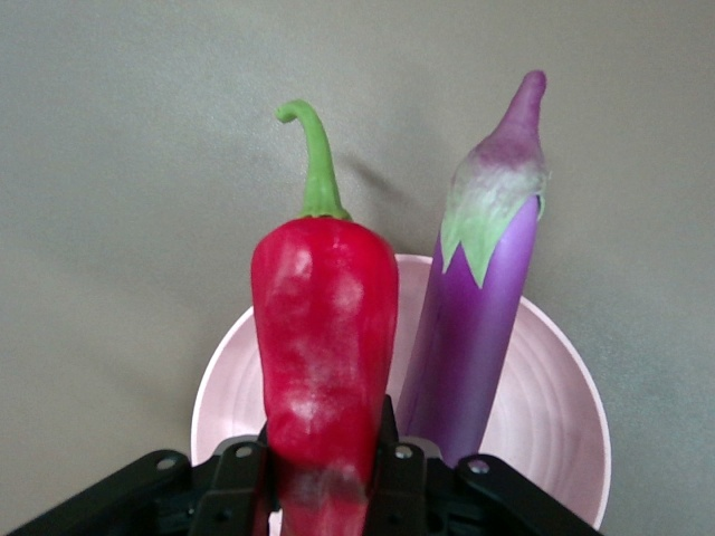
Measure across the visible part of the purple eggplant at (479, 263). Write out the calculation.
Real size ≈ 3.5 cm
Edge pixels: (433, 253), (527, 275)
Apparent size = √((527 - 433)² + (275 - 253)²) = 97 px
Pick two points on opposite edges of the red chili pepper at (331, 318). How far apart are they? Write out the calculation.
Real size ≈ 3.6 cm
Edge pixels: (255, 318), (396, 318)
Apparent size = 396 - 255 = 141 px
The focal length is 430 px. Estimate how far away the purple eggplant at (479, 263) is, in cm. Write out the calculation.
Distance = focal length × real size / apparent size = 430 × 3.5 / 97 = 15.5 cm
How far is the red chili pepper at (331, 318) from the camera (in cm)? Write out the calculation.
Distance = focal length × real size / apparent size = 430 × 3.6 / 141 = 11.0 cm
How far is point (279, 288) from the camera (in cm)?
10.4
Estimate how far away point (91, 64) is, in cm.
22.2
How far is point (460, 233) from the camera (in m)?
0.153
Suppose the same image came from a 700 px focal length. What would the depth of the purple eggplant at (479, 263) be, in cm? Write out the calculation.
Distance = focal length × real size / apparent size = 700 × 3.5 / 97 = 25.3 cm
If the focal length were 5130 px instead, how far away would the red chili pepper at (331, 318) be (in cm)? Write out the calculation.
Distance = focal length × real size / apparent size = 5130 × 3.6 / 141 = 131.0 cm
